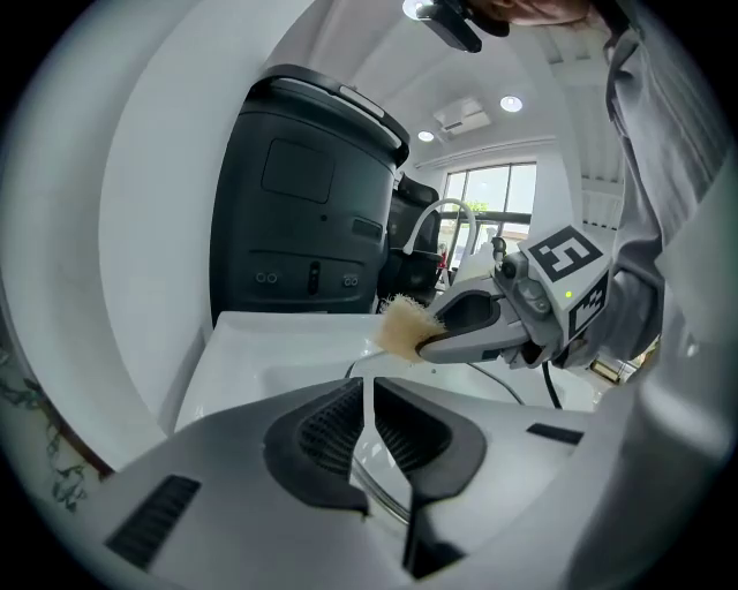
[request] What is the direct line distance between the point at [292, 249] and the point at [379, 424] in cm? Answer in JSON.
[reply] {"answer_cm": 39.3}
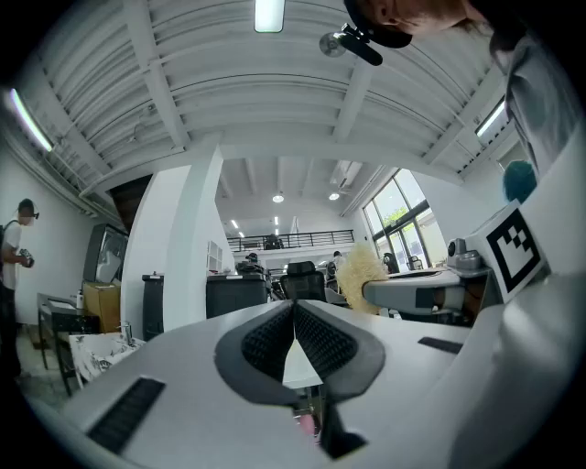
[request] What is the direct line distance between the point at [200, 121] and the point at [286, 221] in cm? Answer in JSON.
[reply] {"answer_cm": 630.2}
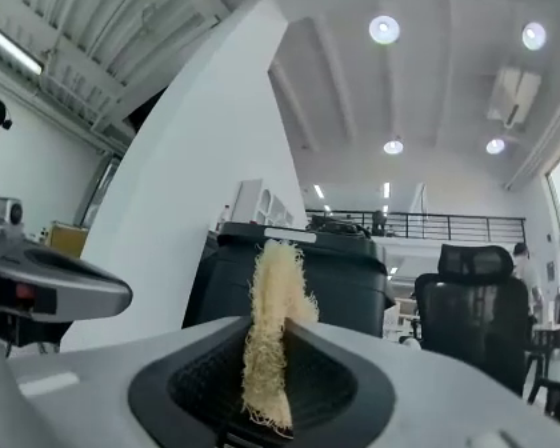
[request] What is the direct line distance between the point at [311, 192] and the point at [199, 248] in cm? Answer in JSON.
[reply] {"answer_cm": 663.8}
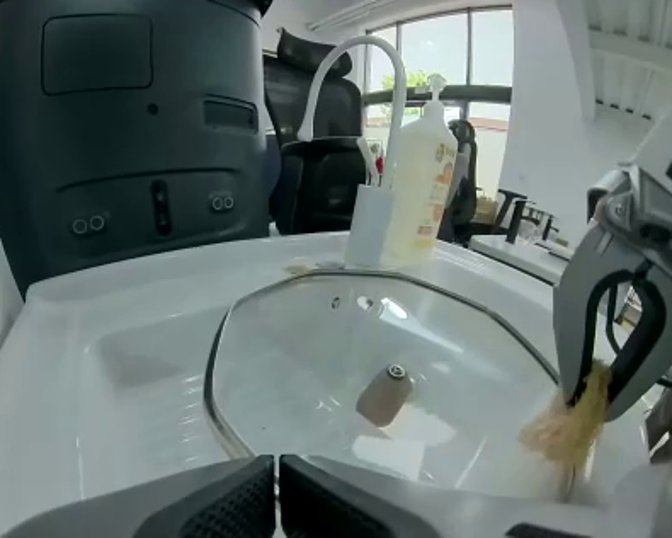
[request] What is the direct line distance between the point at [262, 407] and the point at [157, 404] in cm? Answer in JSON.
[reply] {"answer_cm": 9.1}
